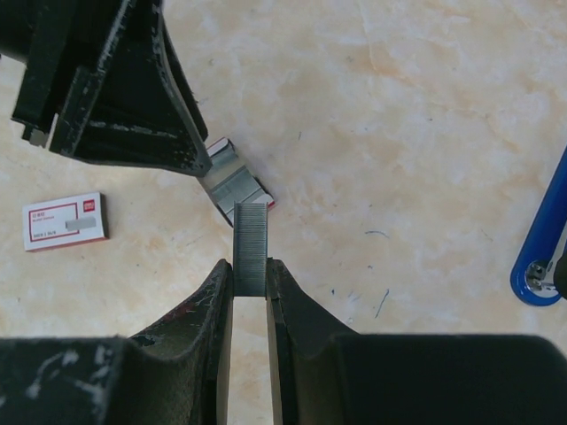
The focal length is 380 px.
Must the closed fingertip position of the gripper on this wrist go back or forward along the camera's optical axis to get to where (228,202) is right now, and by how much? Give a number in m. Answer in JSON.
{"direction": "forward", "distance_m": 0.164}

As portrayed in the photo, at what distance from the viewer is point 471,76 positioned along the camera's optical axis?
33.7cm

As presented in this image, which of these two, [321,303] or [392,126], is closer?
[321,303]

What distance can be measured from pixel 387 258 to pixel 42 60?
0.858 feet

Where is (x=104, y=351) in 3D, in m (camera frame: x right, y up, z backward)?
(-0.015, -0.012, -0.032)

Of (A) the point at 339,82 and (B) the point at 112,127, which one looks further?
(A) the point at 339,82

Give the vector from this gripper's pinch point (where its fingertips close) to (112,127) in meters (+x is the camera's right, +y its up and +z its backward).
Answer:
(-0.070, 0.062, -0.029)

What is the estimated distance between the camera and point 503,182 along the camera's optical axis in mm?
320

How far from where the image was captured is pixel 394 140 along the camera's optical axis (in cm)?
32.8

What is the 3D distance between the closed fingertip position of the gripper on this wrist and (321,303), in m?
0.17

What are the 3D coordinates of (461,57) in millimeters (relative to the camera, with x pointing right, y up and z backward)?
(154, 135, -340)

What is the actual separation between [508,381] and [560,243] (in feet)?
1.07

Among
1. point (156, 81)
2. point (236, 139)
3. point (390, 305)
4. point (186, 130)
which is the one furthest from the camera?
point (236, 139)

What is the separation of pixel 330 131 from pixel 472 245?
0.15m

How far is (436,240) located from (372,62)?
16.3 centimetres

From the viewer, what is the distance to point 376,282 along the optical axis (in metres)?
0.31

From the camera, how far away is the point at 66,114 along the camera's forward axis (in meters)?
0.16

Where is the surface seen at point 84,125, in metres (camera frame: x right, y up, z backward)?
(-0.089, 0.039, -0.166)

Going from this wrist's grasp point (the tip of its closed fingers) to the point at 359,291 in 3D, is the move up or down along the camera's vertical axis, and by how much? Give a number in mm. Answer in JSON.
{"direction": "down", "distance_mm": 41}

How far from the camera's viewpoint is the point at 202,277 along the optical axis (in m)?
0.31

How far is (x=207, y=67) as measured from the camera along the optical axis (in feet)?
1.12

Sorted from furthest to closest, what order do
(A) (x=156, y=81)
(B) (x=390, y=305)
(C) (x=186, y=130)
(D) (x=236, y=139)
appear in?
1. (D) (x=236, y=139)
2. (B) (x=390, y=305)
3. (C) (x=186, y=130)
4. (A) (x=156, y=81)

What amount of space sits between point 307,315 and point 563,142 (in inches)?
13.26

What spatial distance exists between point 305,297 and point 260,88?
0.887 ft

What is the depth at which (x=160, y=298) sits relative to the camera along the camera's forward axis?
0.31 metres

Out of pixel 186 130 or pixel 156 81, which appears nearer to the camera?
pixel 156 81

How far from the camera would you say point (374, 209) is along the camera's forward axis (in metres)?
0.32
